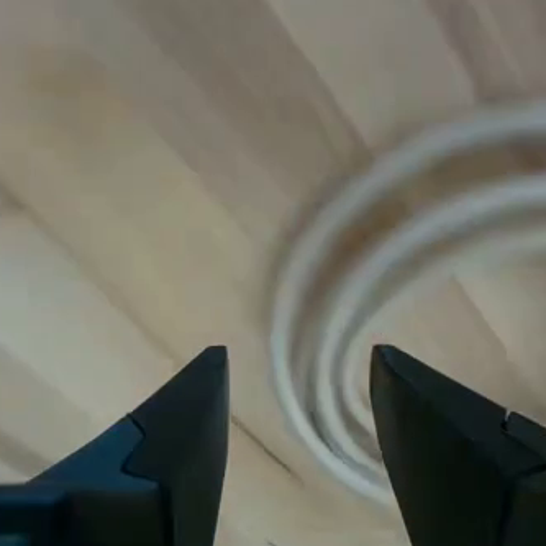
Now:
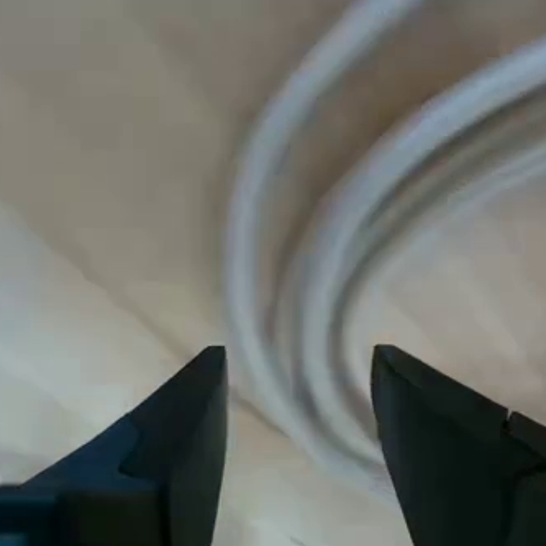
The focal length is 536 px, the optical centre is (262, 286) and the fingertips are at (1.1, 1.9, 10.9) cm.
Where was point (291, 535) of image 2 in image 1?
[267, 538]
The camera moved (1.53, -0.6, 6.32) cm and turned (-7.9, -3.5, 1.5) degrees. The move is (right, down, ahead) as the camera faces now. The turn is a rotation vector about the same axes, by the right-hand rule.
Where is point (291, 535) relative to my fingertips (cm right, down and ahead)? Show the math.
In image 1: (267, 538)
Lens distortion: small
Corrected for the turn = (267, 538) rotated by (7.9, 3.5, -1.5) degrees = (304, 453)
Shift in y = 453 - 535 = -82 px
Pixels from centre = 453 - 286 = 167 px
Depth = (focal length * move down - pixels from centre * move ahead) / shift = (536 * (-0.6) - 167 * 6.32) / (-82) = (-321.6 - 1055.44) / (-82) = -1377.04 / (-82) = 16.8 cm
Right of the camera = (x - centre x) * depth / focal length = (291 - 262) * 16.8 / 536 = 0.9 cm
Down from the camera = (y - centre y) * depth / focal length = (535 - 286) * 16.8 / 536 = 7.8 cm
Offset = (right, down, depth) - fingertips = (0.9, 7.8, 16.8) - (1.1, 1.9, 10.9) = (-0.2, 5.9, 5.9) cm
Between the fingers? no
